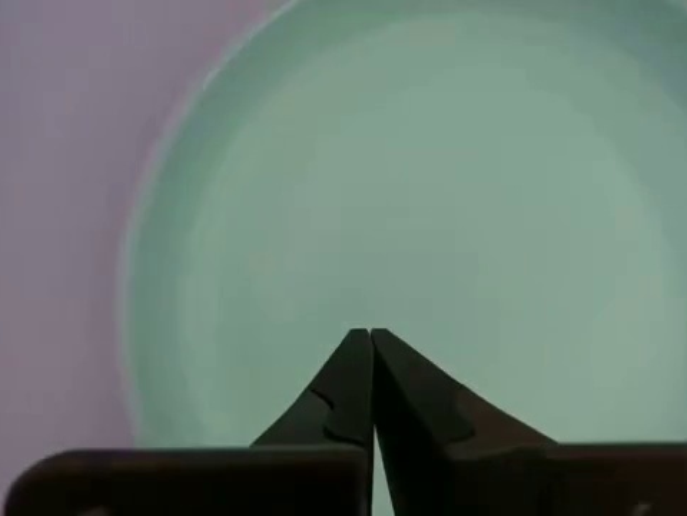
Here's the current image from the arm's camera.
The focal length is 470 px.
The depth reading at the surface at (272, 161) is 0.169 m.
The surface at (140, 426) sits 0.163 m from the camera.
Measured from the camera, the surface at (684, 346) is 0.185 m away.
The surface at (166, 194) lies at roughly 0.166 m from the camera.
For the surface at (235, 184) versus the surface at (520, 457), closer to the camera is the surface at (520, 457).
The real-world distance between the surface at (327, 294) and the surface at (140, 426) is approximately 0.083 m.
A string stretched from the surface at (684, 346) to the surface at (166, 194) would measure 0.206 m.
